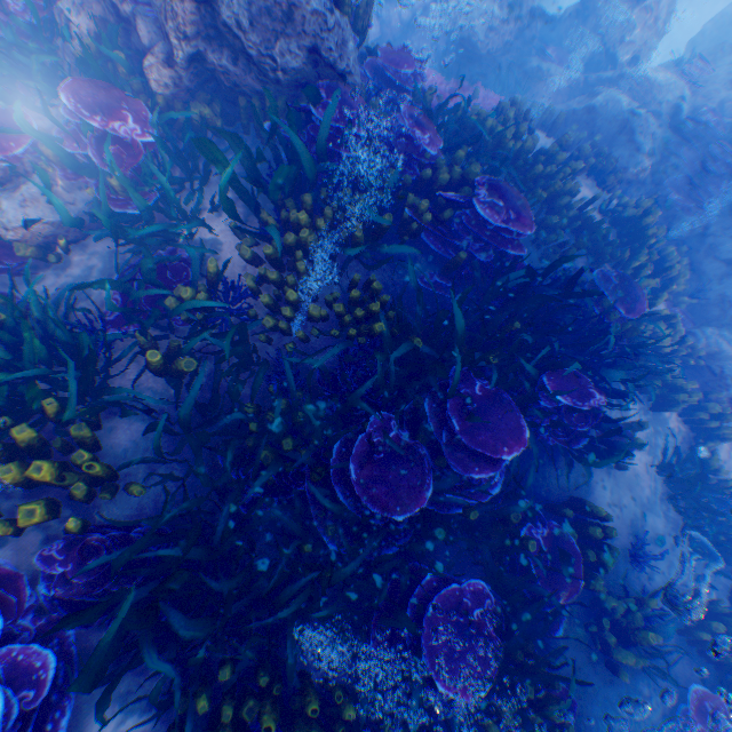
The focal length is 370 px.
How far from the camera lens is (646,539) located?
6.37m

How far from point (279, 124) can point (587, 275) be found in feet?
21.4

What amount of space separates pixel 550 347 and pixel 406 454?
8.90ft

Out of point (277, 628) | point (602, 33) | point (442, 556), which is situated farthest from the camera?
point (602, 33)

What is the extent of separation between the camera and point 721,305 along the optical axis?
29.6ft

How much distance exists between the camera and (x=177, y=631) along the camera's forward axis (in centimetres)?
315

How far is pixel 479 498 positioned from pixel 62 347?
5037 mm

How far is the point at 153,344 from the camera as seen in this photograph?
4305mm

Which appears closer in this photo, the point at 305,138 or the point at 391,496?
the point at 391,496

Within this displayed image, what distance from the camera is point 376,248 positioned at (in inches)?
187

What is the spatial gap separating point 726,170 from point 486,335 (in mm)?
9649

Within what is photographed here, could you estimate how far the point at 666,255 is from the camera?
28.2ft

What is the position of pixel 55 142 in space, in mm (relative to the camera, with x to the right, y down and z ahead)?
(-3487, -2511, 4109)

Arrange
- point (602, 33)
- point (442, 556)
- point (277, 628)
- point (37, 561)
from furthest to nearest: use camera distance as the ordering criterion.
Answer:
point (602, 33), point (442, 556), point (277, 628), point (37, 561)

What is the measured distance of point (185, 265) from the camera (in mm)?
4621

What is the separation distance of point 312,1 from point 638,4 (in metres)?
12.7

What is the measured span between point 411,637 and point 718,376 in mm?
8680

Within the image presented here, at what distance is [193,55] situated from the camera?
462 cm

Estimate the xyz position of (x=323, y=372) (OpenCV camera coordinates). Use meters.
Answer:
(-0.56, 0.08, 4.77)

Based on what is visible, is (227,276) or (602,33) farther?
(602,33)

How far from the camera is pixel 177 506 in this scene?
393cm

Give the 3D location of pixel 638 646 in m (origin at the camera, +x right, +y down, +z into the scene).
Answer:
(3.88, 3.99, 5.20)

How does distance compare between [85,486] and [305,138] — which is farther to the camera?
[305,138]
